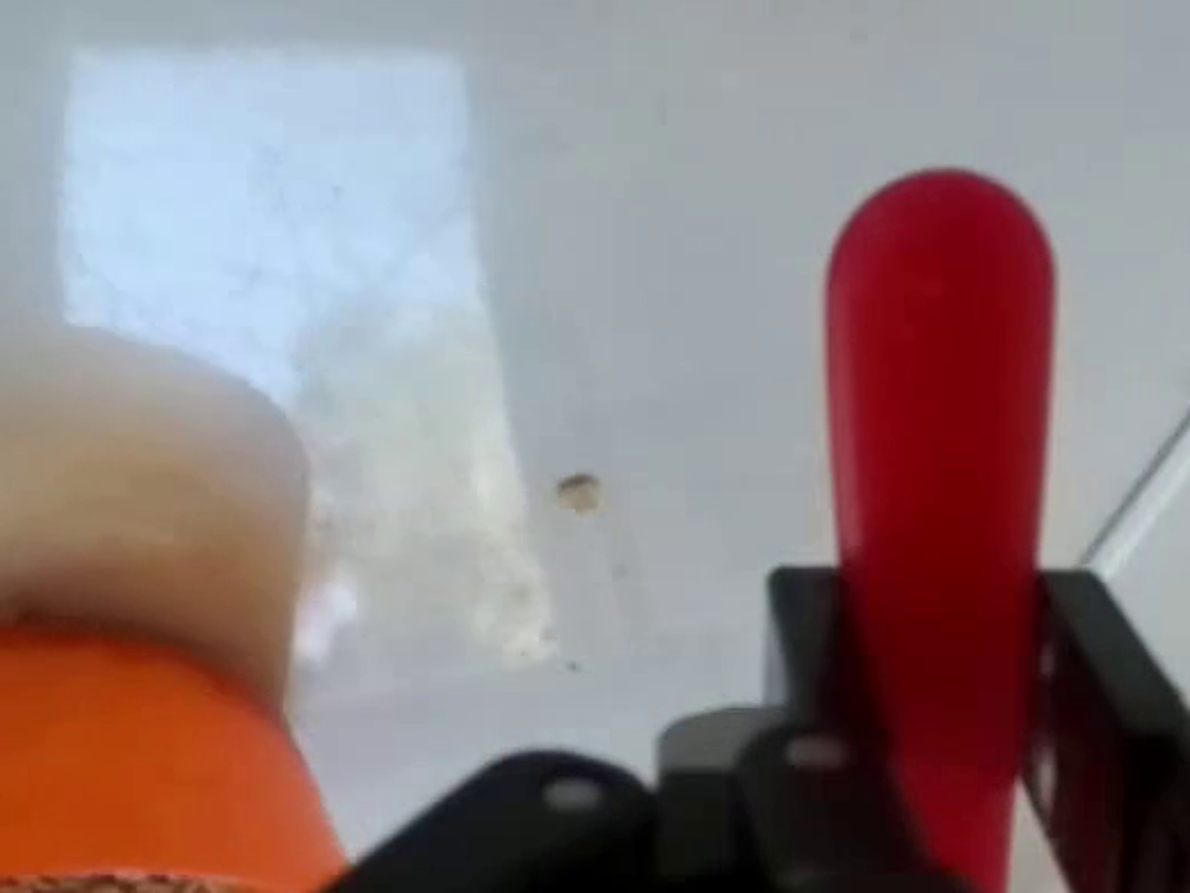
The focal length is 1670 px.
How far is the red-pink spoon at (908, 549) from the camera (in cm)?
15.8
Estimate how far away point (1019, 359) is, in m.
0.152
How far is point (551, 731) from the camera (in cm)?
32.8
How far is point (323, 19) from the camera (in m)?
0.182
